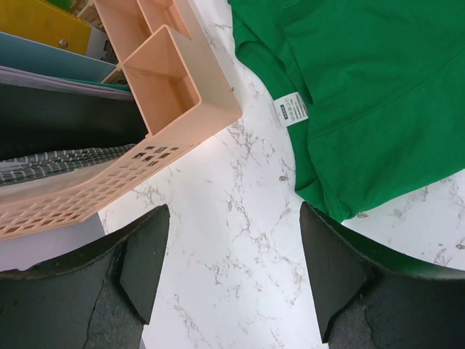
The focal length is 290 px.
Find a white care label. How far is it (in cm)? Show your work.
Pixel: (291, 109)
Edges: (285, 96), (296, 123)
Size in the image = √((296 − 285)² + (123 − 96)²) = 29 px
Real size ≈ 3.0 cm
Depth = focal length × real size / size in the image = 290 × 3.0 / 29 = 30.0 cm
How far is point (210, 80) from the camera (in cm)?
28.2
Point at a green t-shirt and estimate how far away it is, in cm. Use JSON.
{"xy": [375, 68], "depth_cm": 25.0}
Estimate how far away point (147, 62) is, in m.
0.291
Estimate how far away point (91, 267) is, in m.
0.071
